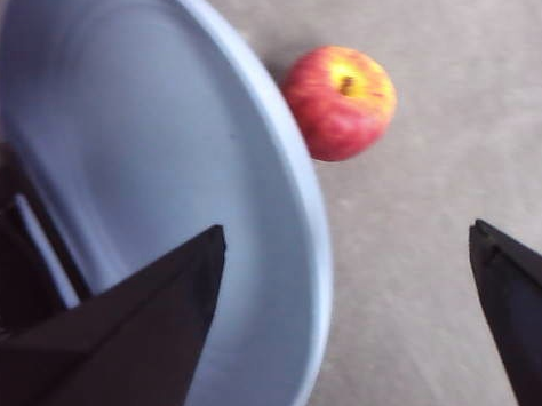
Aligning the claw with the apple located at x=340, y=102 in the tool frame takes 0.005 m to the left and 0.024 m down.
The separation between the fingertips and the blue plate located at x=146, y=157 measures 0.129 m.
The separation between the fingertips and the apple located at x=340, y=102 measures 0.201 m.
